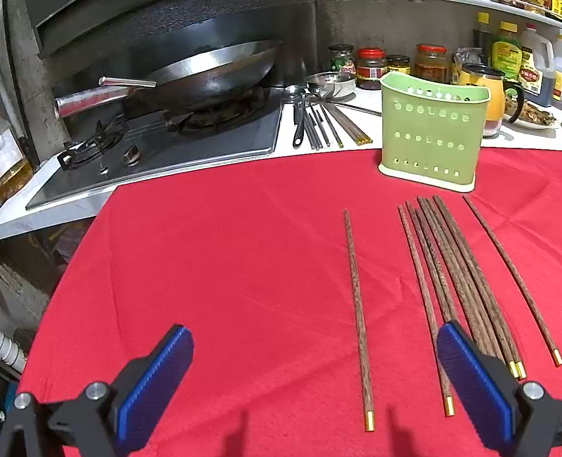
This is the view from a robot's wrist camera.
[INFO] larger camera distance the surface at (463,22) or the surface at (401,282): The surface at (463,22)
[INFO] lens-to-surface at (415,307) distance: 24.7 centimetres
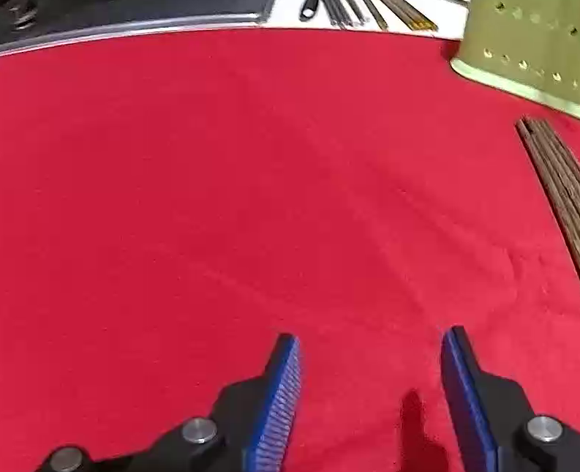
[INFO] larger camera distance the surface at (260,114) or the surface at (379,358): The surface at (260,114)
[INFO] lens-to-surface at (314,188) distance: 22.9 centimetres
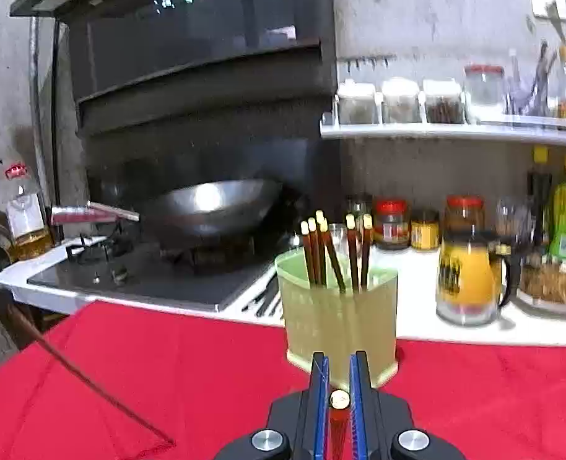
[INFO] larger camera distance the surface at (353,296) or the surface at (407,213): The surface at (407,213)
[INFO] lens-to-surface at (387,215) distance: 83.8 centimetres
